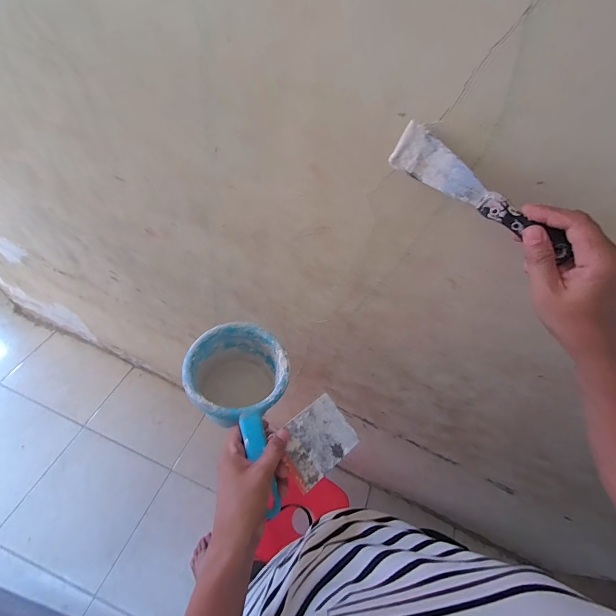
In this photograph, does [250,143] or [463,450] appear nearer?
[250,143]

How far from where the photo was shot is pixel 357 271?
497 millimetres

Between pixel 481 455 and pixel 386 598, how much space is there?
27.05 inches

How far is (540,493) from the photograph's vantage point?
0.864m

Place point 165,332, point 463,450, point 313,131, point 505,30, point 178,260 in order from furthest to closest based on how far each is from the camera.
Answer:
point 165,332, point 463,450, point 178,260, point 313,131, point 505,30

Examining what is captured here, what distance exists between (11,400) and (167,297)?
3.556 ft

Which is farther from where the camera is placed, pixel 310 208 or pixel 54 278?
pixel 54 278

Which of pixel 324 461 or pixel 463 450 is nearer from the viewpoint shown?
pixel 324 461

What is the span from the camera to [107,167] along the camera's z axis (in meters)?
0.547

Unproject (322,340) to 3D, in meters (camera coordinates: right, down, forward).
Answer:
(0.031, 0.072, 0.688)

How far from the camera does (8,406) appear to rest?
51.50 inches

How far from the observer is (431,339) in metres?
0.555

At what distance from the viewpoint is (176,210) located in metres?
0.559

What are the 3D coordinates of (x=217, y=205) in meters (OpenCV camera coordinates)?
(-0.147, -0.166, 0.507)

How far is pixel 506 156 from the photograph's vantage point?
310 mm

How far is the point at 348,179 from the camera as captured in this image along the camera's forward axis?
39.0 centimetres

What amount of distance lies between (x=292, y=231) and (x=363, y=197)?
13.2cm

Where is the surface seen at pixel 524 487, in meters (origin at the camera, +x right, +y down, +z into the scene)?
(0.610, 0.505, 0.876)

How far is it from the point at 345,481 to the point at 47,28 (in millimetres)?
1607

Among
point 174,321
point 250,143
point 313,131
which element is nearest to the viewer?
point 313,131

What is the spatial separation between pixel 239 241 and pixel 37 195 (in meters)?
0.520

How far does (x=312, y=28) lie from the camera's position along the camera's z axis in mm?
300

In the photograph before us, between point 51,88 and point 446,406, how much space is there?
921 mm
